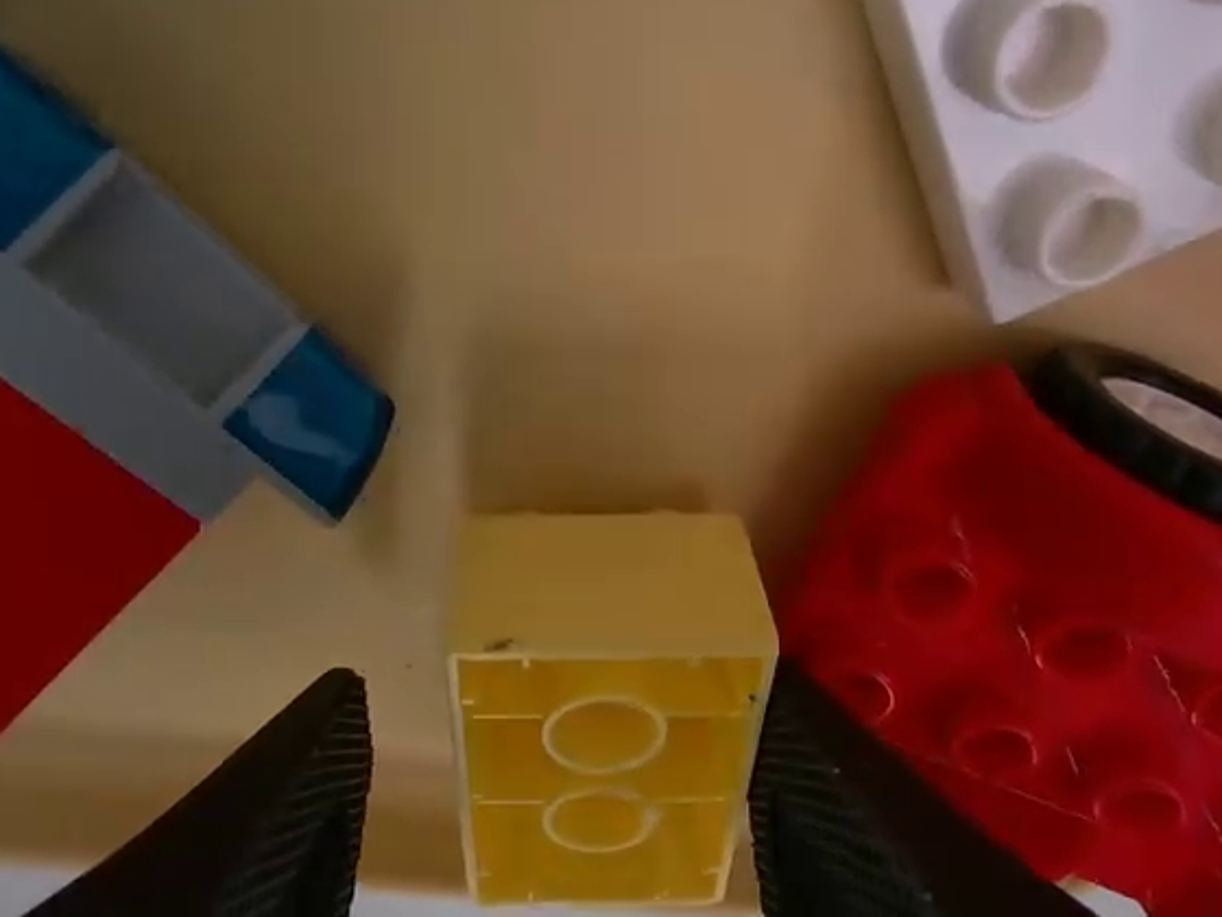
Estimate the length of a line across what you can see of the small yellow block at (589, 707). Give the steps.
Physical size: about 3.1 cm
Edges: (454, 706), (762, 709)
Size in the image = sqrt((762 - 454)^2 + (709 - 706)^2) = 308 px
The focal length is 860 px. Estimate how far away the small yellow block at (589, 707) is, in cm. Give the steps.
Distance from the camera = focal length * physical size / size in the image = 860 * 3.1 / 308 = 8.7 cm
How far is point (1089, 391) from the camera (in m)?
0.081
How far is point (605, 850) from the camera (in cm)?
9.8
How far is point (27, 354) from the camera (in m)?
0.069
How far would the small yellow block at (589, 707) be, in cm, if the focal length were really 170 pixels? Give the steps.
Distance from the camera = focal length * physical size / size in the image = 170 * 3.1 / 308 = 1.7 cm
